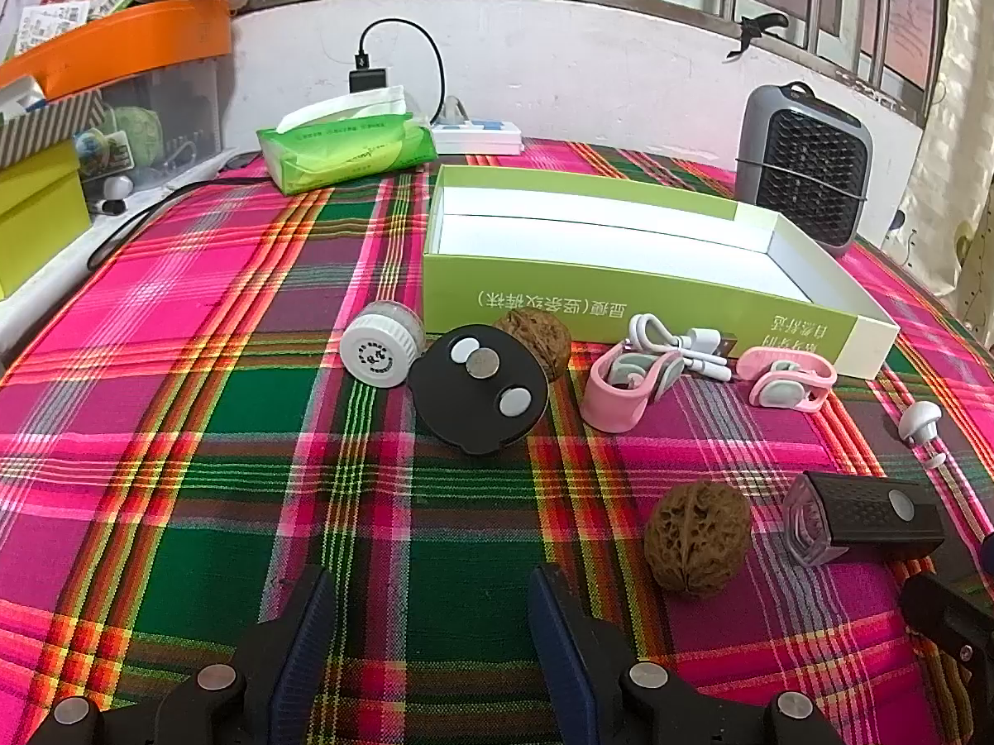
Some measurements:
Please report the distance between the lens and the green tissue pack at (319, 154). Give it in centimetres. 34.5 cm
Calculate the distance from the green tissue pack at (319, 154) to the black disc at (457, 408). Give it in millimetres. 303 mm
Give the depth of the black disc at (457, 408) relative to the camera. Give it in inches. 6.3 in
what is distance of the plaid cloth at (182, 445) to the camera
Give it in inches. 6.5 in
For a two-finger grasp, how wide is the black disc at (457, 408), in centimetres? 4.1 cm
